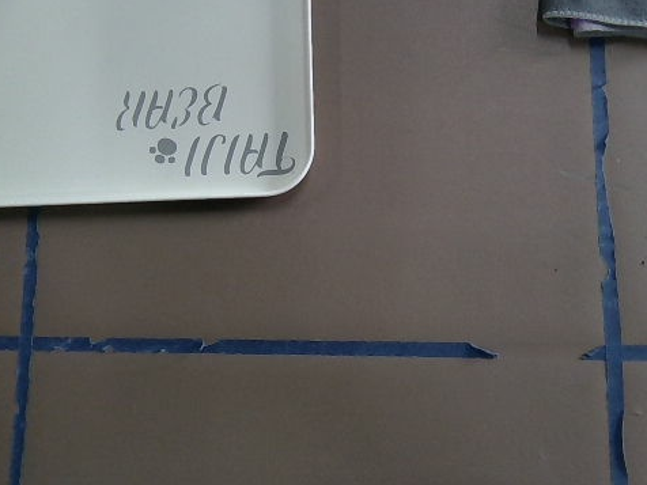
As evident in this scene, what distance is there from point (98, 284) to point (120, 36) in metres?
0.184

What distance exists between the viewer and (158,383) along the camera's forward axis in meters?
0.431

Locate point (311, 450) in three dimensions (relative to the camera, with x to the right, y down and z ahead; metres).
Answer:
(-0.008, 0.136, 0.418)

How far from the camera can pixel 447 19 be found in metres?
0.440

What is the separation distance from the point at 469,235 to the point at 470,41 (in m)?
0.137

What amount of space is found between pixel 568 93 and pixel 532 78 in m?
0.026

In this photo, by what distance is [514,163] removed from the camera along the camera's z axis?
0.426m

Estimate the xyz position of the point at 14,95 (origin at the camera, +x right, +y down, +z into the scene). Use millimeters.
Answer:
(-231, -110, 461)

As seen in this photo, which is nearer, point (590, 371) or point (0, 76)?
point (590, 371)

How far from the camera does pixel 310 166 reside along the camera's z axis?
437 millimetres

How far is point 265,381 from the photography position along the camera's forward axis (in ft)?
1.394

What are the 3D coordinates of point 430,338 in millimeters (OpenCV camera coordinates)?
(70, 63, 419)

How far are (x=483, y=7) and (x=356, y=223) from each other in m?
0.178

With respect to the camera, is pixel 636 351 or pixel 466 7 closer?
pixel 636 351

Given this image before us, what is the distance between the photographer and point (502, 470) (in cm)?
40.7

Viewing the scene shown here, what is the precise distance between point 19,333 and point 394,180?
0.285 m

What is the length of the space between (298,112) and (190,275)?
137 millimetres

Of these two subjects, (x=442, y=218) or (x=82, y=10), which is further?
(x=82, y=10)

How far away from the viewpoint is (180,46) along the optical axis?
45.3cm

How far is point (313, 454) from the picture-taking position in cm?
41.7

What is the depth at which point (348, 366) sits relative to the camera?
0.421 m
